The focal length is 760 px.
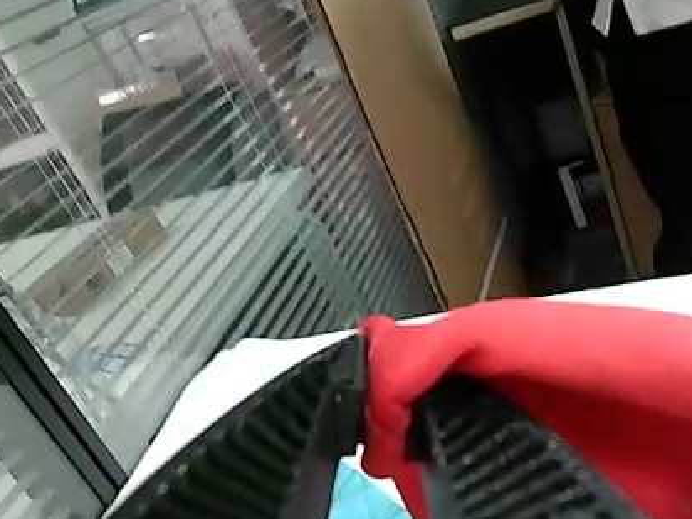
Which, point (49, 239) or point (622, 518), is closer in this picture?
point (622, 518)

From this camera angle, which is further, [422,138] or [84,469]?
[422,138]

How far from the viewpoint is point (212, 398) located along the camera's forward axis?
68.2 cm

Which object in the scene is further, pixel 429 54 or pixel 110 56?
pixel 429 54

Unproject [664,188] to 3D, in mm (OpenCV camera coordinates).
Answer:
(401, -88, 934)

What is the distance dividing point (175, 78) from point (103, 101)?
0.12 metres

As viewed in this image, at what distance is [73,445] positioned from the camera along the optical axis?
2.142 feet

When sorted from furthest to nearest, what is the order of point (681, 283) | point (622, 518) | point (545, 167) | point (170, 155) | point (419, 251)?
point (545, 167)
point (419, 251)
point (170, 155)
point (681, 283)
point (622, 518)

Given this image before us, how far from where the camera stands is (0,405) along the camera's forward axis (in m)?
0.61

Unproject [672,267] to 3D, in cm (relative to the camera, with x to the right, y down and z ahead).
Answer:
(45.2, 1.2, 103.1)

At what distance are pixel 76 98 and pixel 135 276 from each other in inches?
6.75

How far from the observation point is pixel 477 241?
1.59m

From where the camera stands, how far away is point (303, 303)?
98.4 cm

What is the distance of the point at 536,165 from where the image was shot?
6.224ft

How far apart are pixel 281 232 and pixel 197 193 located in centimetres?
15.5

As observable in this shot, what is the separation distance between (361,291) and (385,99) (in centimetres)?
35.0

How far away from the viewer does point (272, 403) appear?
0.11 meters

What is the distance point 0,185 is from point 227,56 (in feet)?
1.21

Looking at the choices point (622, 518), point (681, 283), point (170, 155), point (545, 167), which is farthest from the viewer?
point (545, 167)

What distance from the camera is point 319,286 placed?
1.03 metres

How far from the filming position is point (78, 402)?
0.66 meters

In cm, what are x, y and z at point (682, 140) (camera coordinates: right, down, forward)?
(39.2, -13.8, 86.0)

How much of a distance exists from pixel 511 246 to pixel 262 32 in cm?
97.6
